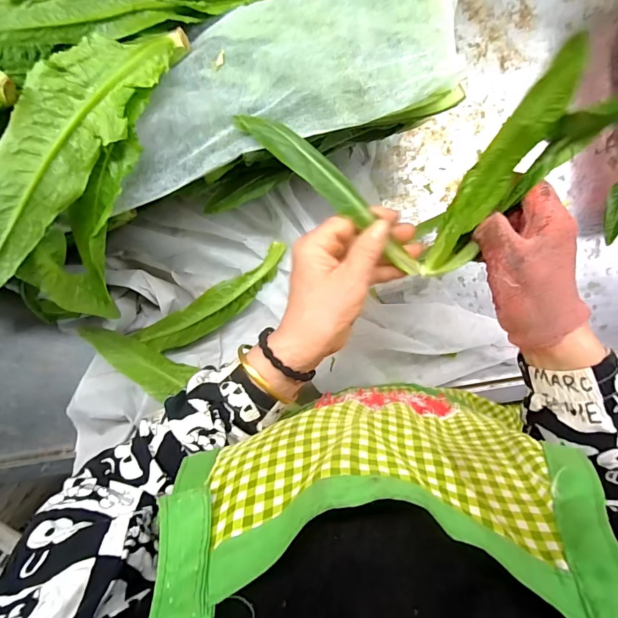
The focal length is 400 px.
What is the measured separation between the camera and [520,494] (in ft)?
0.686

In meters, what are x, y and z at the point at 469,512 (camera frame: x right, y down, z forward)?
(0.077, 0.096, 0.187)

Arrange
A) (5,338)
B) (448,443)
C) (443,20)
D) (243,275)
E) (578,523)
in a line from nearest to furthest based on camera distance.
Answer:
(578,523), (448,443), (443,20), (243,275), (5,338)

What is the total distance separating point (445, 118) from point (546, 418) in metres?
0.340

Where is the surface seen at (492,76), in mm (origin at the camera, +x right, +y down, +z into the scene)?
(213, -269, 442)

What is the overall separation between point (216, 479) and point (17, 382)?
372 millimetres

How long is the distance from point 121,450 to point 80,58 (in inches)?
11.56

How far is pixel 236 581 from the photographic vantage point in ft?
0.543

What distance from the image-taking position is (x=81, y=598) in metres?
0.220

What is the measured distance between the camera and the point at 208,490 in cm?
20.4

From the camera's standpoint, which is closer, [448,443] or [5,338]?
[448,443]

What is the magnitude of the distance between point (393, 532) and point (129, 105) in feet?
1.046

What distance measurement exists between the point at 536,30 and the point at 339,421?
1.638 ft

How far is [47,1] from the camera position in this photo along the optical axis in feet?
0.907

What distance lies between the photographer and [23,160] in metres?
0.276

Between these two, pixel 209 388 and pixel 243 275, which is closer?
pixel 209 388

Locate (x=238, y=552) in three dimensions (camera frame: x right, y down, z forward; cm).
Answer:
(-3.0, 10.5, 17.5)

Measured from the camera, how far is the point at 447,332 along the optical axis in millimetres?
441

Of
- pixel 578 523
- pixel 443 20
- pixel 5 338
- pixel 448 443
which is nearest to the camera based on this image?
pixel 578 523

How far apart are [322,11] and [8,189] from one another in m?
0.254

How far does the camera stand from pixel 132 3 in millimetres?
289

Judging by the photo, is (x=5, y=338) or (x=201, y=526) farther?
(x=5, y=338)

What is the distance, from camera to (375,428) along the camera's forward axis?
23.5 cm
